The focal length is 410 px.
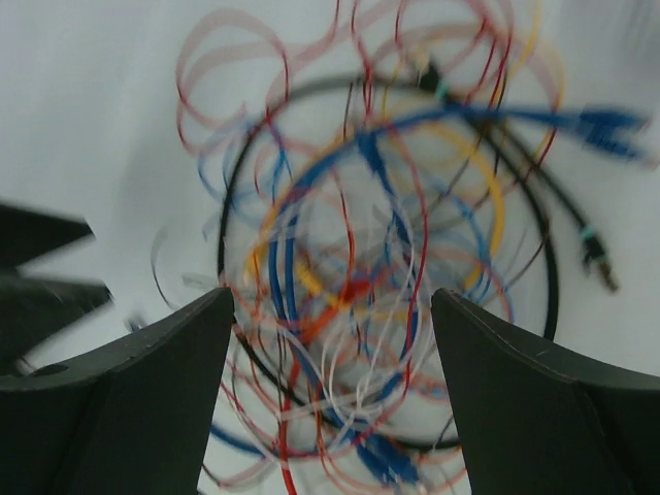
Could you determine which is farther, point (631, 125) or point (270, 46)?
point (270, 46)

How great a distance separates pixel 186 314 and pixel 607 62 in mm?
306

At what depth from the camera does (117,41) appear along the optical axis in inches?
15.77

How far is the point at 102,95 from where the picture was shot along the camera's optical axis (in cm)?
40.2

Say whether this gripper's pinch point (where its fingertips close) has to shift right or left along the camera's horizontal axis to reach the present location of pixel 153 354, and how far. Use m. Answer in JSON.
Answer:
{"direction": "left", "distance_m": 0.037}

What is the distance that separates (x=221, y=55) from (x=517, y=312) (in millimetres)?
327

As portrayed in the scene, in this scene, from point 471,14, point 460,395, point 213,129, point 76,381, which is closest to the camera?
point 76,381

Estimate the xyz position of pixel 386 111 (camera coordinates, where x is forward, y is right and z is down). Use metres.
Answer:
(0.309, 0.040, -0.106)

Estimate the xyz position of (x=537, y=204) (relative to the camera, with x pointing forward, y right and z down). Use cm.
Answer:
(27.0, 13.7, -3.1)

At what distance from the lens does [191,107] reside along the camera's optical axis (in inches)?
14.48

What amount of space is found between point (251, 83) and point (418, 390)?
0.938 feet

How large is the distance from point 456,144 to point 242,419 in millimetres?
275

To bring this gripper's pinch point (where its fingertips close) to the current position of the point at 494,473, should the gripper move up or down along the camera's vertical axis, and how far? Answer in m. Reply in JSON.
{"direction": "down", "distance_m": 0.035}

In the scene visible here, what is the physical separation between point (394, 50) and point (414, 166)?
9.5 cm

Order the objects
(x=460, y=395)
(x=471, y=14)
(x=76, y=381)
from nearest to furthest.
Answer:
1. (x=76, y=381)
2. (x=460, y=395)
3. (x=471, y=14)

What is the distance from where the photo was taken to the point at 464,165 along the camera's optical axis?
0.288 meters

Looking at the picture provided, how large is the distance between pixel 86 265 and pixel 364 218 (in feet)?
0.940

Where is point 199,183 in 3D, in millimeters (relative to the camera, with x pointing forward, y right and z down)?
(360, -121, -60)

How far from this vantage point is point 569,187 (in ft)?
0.881

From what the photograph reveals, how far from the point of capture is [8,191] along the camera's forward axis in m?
0.438

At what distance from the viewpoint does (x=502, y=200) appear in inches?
10.98

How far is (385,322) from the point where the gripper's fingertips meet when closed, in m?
0.154

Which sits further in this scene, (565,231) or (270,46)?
(270,46)

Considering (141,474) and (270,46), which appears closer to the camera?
(141,474)

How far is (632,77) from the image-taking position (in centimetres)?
26.0

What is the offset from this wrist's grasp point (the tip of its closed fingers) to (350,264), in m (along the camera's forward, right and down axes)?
(0.157, 0.013, -0.006)

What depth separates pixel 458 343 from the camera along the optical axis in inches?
4.65
